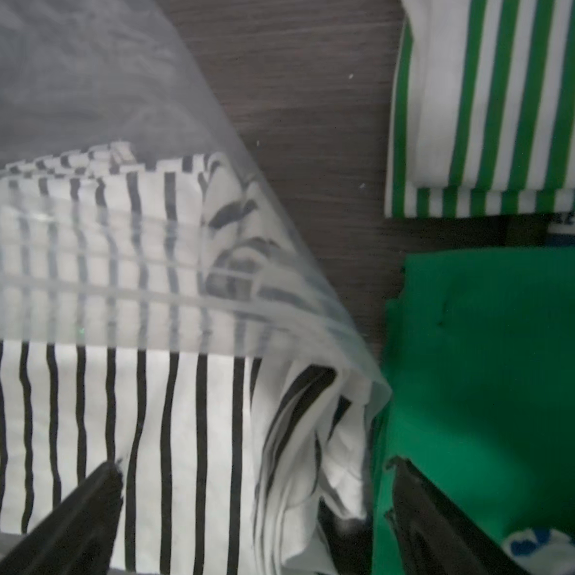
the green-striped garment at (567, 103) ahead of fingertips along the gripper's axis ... 0.055 metres
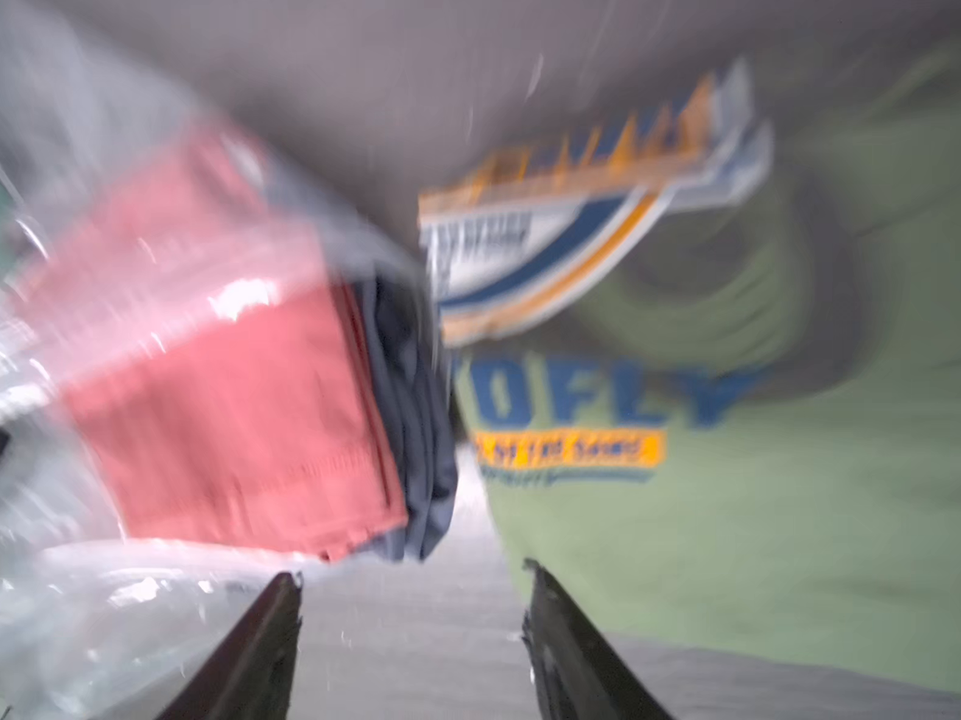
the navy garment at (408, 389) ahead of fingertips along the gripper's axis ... 0.080 metres
